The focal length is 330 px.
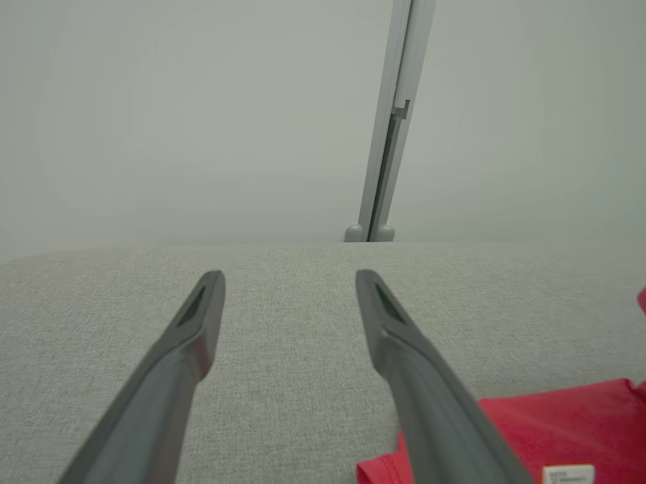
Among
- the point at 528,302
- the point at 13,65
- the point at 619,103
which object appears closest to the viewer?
the point at 528,302

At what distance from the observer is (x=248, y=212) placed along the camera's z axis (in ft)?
2.331

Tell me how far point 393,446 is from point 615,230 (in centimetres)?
102.5

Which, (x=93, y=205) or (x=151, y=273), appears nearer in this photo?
(x=151, y=273)

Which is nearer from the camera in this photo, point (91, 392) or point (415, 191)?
point (91, 392)

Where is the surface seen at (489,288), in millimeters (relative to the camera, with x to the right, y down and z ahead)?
(172, 48, 348)

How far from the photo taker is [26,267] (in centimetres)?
33.0

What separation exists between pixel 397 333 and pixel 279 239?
68.7cm

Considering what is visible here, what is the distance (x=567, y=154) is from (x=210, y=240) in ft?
2.688

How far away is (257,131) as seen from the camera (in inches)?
25.02

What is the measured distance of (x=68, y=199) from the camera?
628 mm

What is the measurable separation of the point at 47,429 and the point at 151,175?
1.822 feet

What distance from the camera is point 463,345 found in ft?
0.872

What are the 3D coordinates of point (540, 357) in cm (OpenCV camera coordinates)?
(17.0, 9.1, 26.2)

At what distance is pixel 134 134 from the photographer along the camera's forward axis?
59.8 centimetres

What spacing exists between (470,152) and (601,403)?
24.03 inches

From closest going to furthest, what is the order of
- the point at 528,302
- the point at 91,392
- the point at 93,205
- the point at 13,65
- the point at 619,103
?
the point at 91,392 < the point at 528,302 < the point at 13,65 < the point at 93,205 < the point at 619,103

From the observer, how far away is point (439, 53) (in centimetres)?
62.6

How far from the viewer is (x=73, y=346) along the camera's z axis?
0.756 feet

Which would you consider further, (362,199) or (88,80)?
(362,199)

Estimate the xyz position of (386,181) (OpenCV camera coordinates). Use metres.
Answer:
(0.139, -0.132, 0.738)

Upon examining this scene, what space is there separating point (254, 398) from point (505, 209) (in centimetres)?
79.1

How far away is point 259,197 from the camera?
70.0 cm
